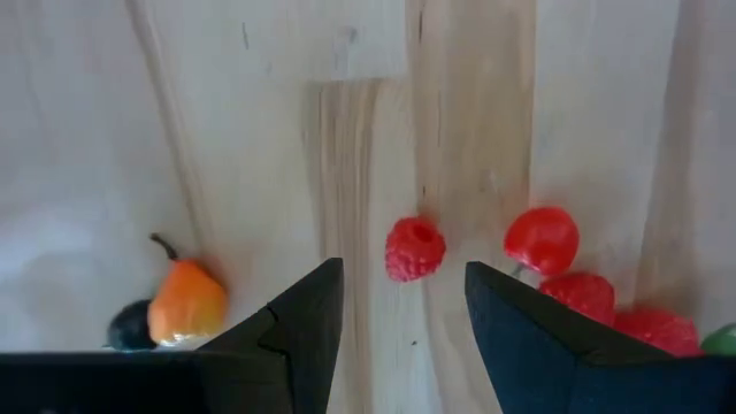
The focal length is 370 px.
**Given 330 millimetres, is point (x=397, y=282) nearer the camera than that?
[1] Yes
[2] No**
1

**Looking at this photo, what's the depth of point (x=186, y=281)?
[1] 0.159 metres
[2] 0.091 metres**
1

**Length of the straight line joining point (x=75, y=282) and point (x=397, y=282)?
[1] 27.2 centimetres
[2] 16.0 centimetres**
2

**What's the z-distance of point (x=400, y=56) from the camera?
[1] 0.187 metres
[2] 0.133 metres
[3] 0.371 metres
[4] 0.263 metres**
2

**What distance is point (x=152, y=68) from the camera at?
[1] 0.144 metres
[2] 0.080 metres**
1

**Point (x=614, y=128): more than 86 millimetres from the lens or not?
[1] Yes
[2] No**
1

